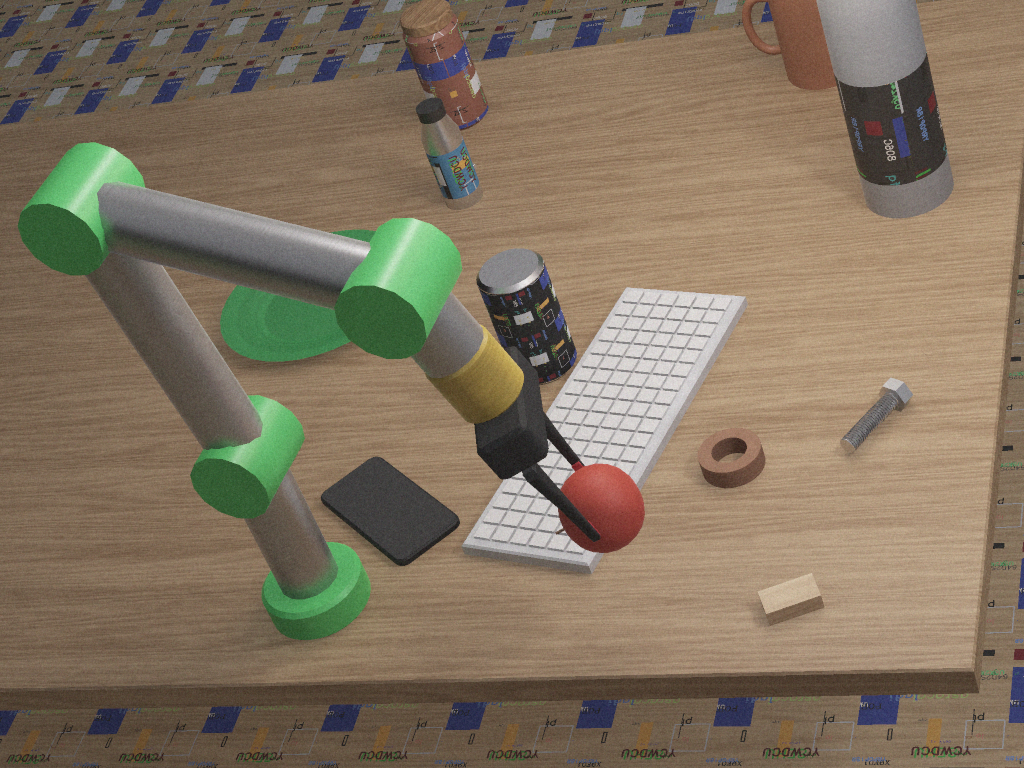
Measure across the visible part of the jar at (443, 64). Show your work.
Physical size ≈ 6.3 cm
Edge pixels: (417, 74), (470, 55)
Size in pixels = √((470 - 417)² + (74 - 55)²) = 56 px
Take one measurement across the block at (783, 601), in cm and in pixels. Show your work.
Physical size ≈ 4.6 cm
Edge pixels: (764, 608), (818, 590)
Size in pixels = √((818 - 764)² + (608 - 590)²) = 57 px
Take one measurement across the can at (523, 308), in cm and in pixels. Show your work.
Physical size ≈ 13.3 cm
Edge pixels: (502, 252), (551, 381)
Size in pixels = √((551 - 502)² + (381 - 252)²) = 138 px
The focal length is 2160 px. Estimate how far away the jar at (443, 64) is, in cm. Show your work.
Depth = focal length · physical size / size in pixels = 2160 · 6.3 / 56 = 243.0 cm
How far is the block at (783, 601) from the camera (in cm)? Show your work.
Depth = focal length · physical size / size in pixels = 2160 · 4.6 / 57 = 174.3 cm
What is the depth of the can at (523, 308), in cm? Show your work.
Depth = focal length · physical size / size in pixels = 2160 · 13.3 / 138 = 208.2 cm
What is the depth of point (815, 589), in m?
1.739
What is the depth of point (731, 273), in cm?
211.1
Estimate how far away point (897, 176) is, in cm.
206.5
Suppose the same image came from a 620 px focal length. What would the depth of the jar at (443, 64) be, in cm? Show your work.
Depth = focal length · physical size / size in pixels = 620 · 6.3 / 56 = 69.8 cm
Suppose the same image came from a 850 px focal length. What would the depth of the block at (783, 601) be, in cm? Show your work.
Depth = focal length · physical size / size in pixels = 850 · 4.6 / 57 = 68.6 cm
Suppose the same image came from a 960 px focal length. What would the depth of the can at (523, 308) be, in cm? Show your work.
Depth = focal length · physical size / size in pixels = 960 · 13.3 / 138 = 92.5 cm
